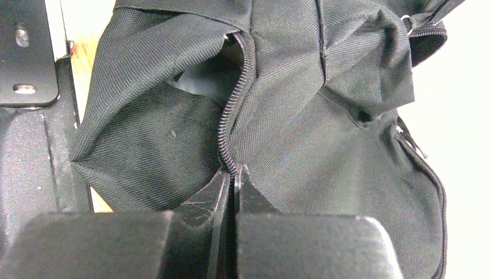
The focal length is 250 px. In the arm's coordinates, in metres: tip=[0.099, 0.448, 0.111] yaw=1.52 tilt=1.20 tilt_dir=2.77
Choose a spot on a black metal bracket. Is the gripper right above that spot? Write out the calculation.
Black metal bracket: pixel (28, 75)
Going straight down, the gripper lands at: (206, 173)
Offset right in the picture ~ -0.104 m
Offset up in the picture ~ 0.058 m
Picture right, in the arm's axes = (cos(yaw), sin(yaw)) = (cos(1.52), sin(1.52)) = (0.051, 0.999)
Picture up, in the arm's axes = (-sin(yaw), cos(yaw)) = (-0.999, 0.051)
Move = offset right * picture right + offset up * picture up = -0.104 * (0.051, 0.999) + 0.058 * (-0.999, 0.051) = (-0.063, -0.101) m
New position = tip + move = (0.099, 0.448) + (-0.063, -0.101) = (0.036, 0.347) m
Length of the move = sqrt((-0.063)**2 + (-0.101)**2) = 0.119 m
Lined up (within 0.02 m)? 0.119 >= 0.02, so no
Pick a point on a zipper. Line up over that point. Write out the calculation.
Zipper: pixel (404, 136)
Going straight down, the gripper lands at: (206, 173)
Offset right in the picture ~ 0.239 m
Offset up in the picture ~ 0.054 m
Picture right, in the arm's axes = (cos(yaw), sin(yaw)) = (cos(1.52), sin(1.52)) = (0.051, 0.999)
Picture up, in the arm's axes = (-sin(yaw), cos(yaw)) = (-0.999, 0.051)
Move = offset right * picture right + offset up * picture up = 0.239 * (0.051, 0.999) + 0.054 * (-0.999, 0.051) = (-0.042, 0.242) m
New position = tip + move = (0.099, 0.448) + (-0.042, 0.242) = (0.057, 0.690) m
Length of the move = sqrt((-0.042)**2 + 0.242**2) = 0.246 m
Lined up to begin with (within 0.02 m)? 0.246 >= 0.02, so no
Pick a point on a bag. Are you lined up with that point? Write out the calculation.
Bag: pixel (317, 58)
Going straight down, the gripper lands at: (206, 173)
Offset right in the picture ~ 0.043 m
Offset up in the picture ~ 0.075 m
Picture right, in the arm's axes = (cos(yaw), sin(yaw)) = (cos(1.52), sin(1.52)) = (0.051, 0.999)
Picture up, in the arm's axes = (-sin(yaw), cos(yaw)) = (-0.999, 0.051)
Move = offset right * picture right + offset up * picture up = 0.043 * (0.051, 0.999) + 0.075 * (-0.999, 0.051) = (-0.073, 0.047) m
New position = tip + move = (0.099, 0.448) + (-0.073, 0.047) = (0.026, 0.495) m
Length of the move = sqrt((-0.073)**2 + 0.047**2) = 0.087 m
Lined up (within 0.02 m)? 0.087 >= 0.02, so no
